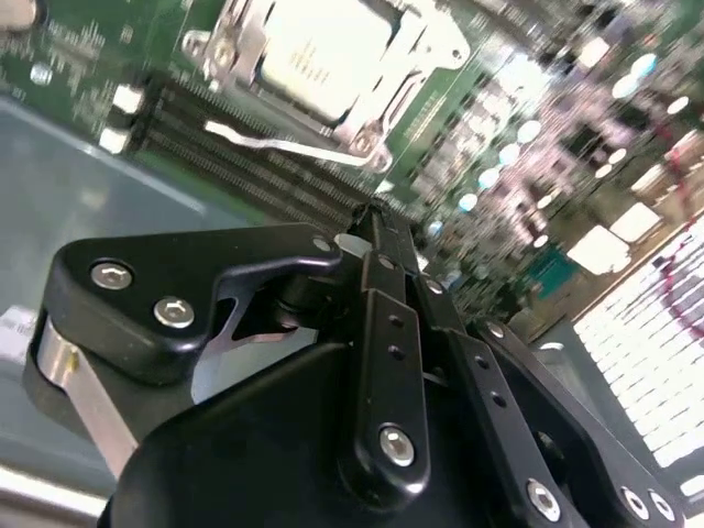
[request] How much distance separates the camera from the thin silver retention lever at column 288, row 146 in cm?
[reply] Approximately 20.3 cm
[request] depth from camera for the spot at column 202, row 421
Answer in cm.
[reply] Approximately 6.2 cm
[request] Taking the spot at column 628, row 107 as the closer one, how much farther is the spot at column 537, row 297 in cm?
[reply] Approximately 4.7 cm
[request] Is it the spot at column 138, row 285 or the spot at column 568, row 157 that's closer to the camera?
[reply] The spot at column 138, row 285
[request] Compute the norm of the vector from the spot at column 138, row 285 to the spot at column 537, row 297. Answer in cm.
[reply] Approximately 21.6 cm
